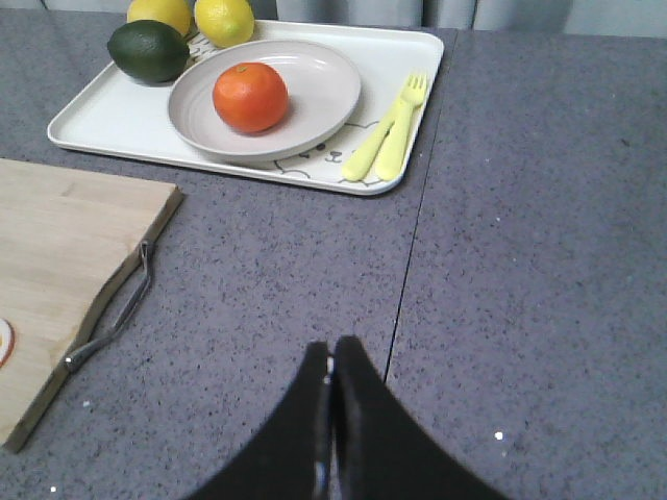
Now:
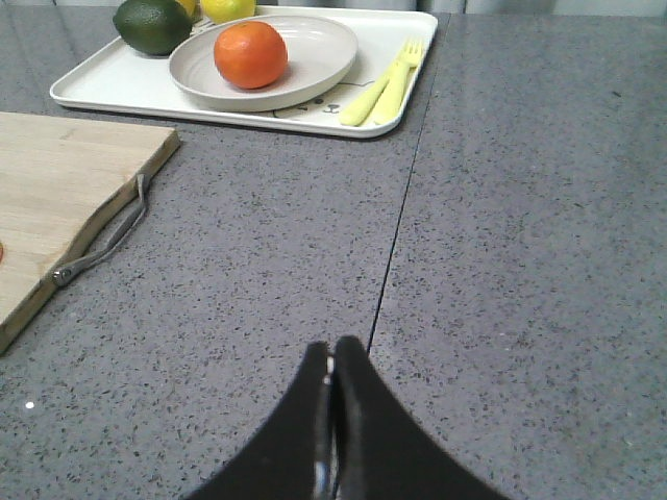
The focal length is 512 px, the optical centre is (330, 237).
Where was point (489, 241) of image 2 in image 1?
[489, 325]
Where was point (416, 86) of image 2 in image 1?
[420, 130]
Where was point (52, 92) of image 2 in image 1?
[49, 132]
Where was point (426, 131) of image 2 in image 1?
[430, 186]
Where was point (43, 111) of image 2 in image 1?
[42, 155]
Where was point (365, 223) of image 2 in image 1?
[367, 300]
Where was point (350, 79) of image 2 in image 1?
[353, 120]
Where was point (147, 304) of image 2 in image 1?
[156, 393]
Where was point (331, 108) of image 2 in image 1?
[334, 156]
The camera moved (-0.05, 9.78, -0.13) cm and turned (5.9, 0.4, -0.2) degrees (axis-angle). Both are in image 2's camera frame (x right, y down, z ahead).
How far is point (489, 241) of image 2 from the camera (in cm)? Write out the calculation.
In image 1: (489, 325)
Lens distortion: small
Corrected for the turn = (489, 325) rotated by (-5.9, -0.4, 0.2) degrees = (488, 381)
Parallax in y = 381 - 241 = 140 px
Pixels from centre = 381 - 237 = 144 px
Depth = (focal length · move down - pixels from centre · move ahead) / parallax = (512 · 9.78 - 144 · (-0.13)) / 140 = (5007.36 - (-18.72)) / 140 = 5026.08 / 140 = 35.9 cm
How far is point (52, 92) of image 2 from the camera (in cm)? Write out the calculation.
In image 1: (49, 132)
Lens distortion: small
Corrected for the turn = (49, 132) rotated by (-5.9, -0.4, 0.2) degrees = (49, 185)
Parallax in y = 185 - 92 = 93 px
Pixels from centre = 185 - 237 = -52 px
Depth = (focal length · move down - pixels from centre · move ahead) / parallax = (512 · 9.78 - (-52) · (-0.13)) / 93 = (5007.36 - 6.76) / 93 = 5000.6 / 93 = 53.8 cm
